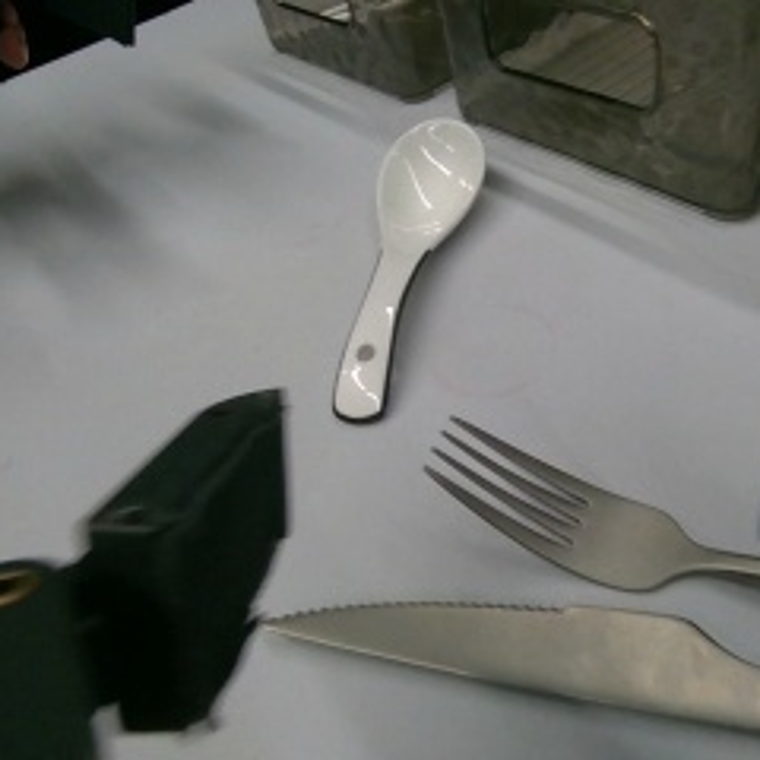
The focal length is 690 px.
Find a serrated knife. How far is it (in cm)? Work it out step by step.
Location: (634, 660)
Endpoints: (647, 711), (666, 618)
Size in the image = sqrt((666 - 647)^2 + (711 - 618)^2) = 95 px
Physical size: about 1.9 cm
Distance from the camera = focal length * physical size / size in the image = 690 * 1.9 / 95 = 13.8 cm
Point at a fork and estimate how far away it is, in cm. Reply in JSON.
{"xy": [609, 536], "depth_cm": 16.3}
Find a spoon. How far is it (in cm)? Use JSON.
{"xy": [432, 166], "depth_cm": 26.3}
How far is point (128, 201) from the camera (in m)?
0.331
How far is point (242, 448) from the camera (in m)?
0.077
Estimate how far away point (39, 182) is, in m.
0.367
